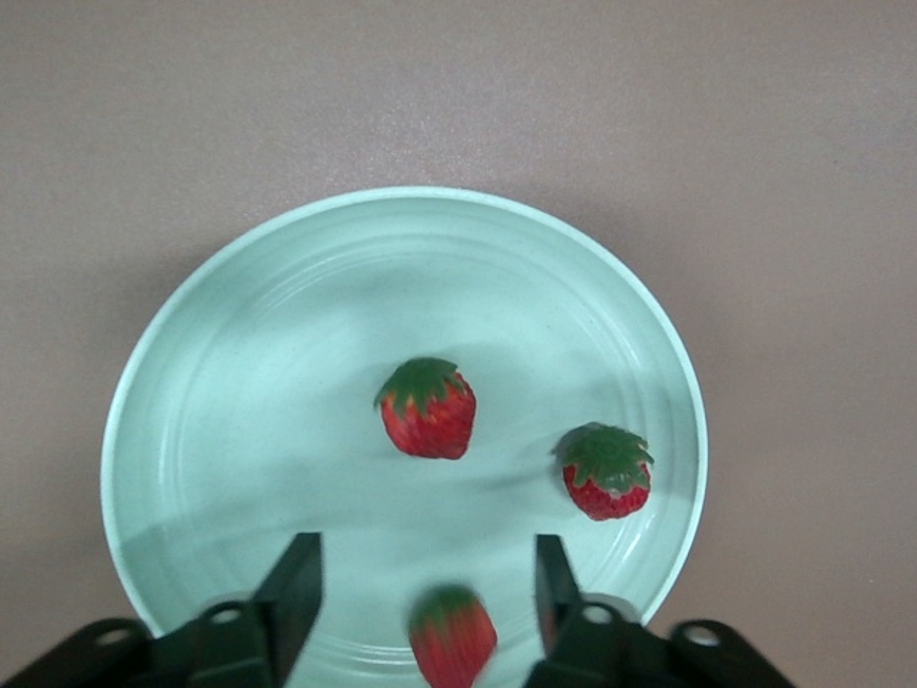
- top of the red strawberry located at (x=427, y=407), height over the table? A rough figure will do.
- 3 cm
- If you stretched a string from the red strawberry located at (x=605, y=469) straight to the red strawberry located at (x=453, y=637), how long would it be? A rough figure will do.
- 8 cm
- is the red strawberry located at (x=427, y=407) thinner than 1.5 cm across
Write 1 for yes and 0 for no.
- 0
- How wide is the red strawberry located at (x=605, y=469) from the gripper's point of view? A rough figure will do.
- 3 cm
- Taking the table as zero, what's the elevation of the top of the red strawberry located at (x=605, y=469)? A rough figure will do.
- 3 cm
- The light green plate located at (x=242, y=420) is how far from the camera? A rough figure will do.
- 18 cm
